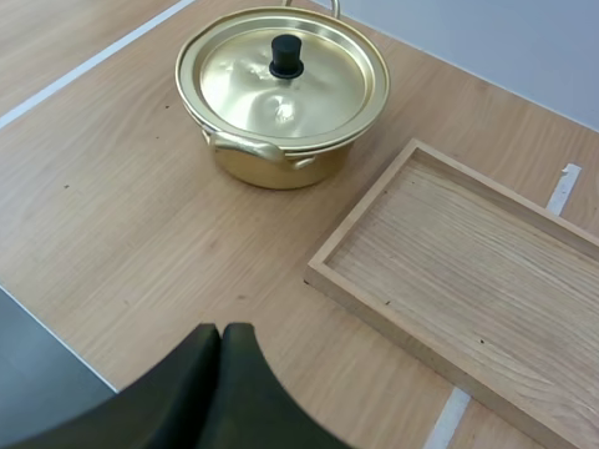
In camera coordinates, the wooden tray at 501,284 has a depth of 14.4 inches.
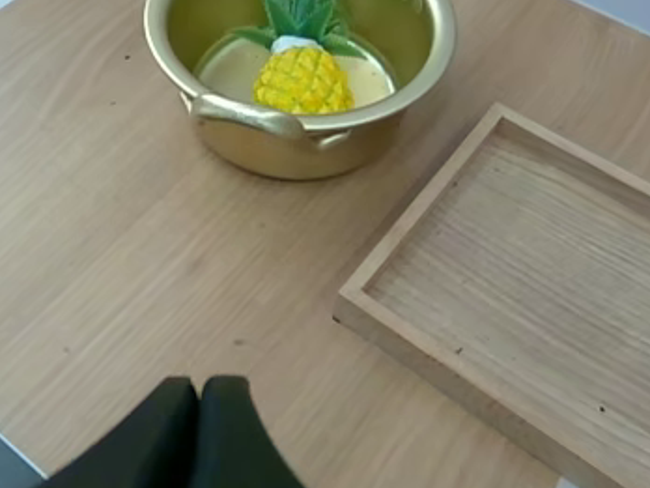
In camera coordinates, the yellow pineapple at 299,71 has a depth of 14.8 inches.
